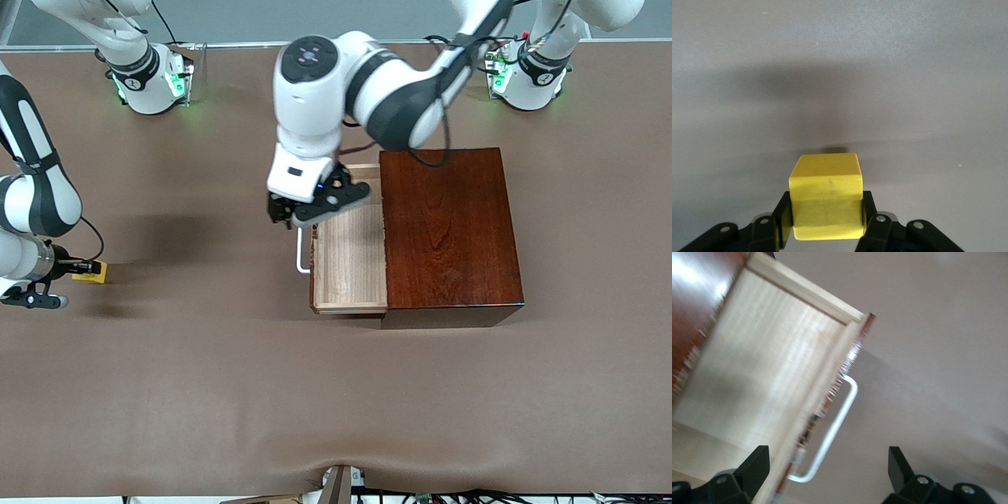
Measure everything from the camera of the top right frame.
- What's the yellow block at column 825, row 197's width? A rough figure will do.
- About 0.05 meters.
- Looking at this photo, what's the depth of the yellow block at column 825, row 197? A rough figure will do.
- The yellow block at column 825, row 197 sits about 0.14 meters away.
